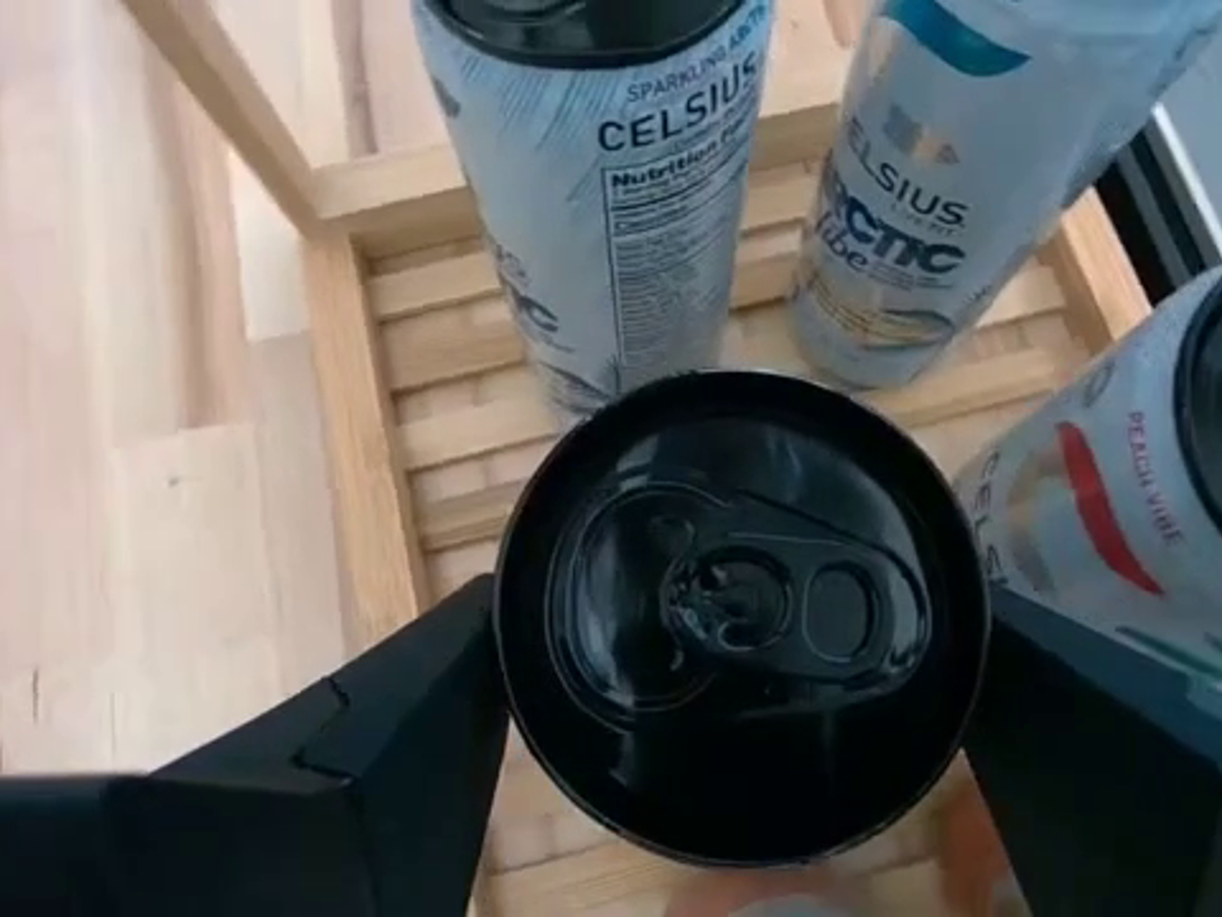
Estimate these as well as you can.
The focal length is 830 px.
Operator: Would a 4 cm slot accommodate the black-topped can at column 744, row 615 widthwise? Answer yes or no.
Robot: No
